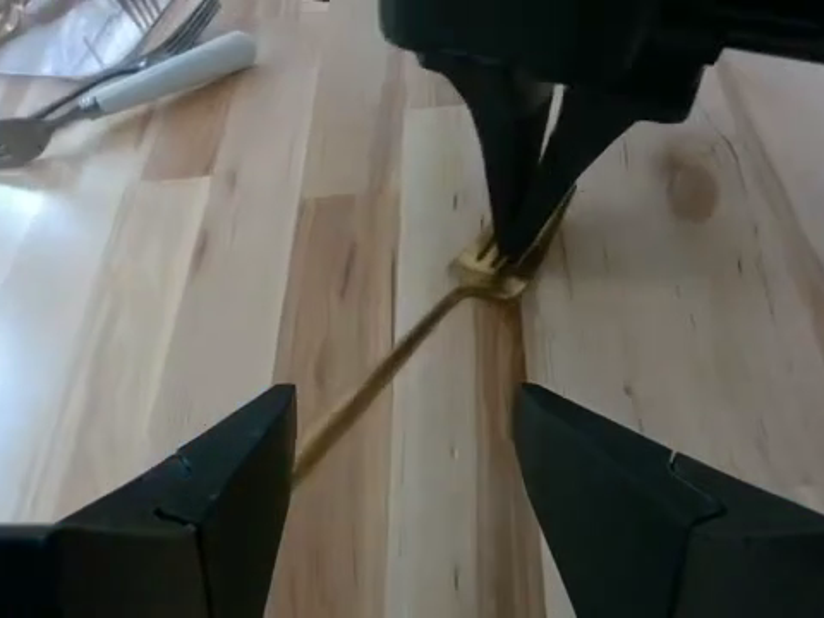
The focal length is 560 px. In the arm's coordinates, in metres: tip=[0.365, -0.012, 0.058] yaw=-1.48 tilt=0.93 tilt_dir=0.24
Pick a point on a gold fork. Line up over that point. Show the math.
Gold fork: pixel (412, 349)
Going straight down, the gripper lands at: (440, 499)
Offset right in the picture ~ -0.005 m
Offset up in the picture ~ 0.051 m
Picture right, in the arm's axes = (cos(yaw), sin(yaw)) = (cos(-1.48), sin(-1.48)) = (0.091, -0.996)
Picture up, in the arm's axes = (-sin(yaw), cos(yaw)) = (0.996, 0.091)
Move = offset right * picture right + offset up * picture up = -0.005 * (0.091, -0.996) + 0.051 * (0.996, 0.091) = (0.050, 0.010) m
Target = tip + move = (0.365, -0.012) + (0.050, 0.010) = (0.415, -0.002) m
Distance to move = sqrt(0.050**2 + 0.010**2) = 0.051 m
Lined up before moving (within 0.02 m)? 0.051 >= 0.02, so no
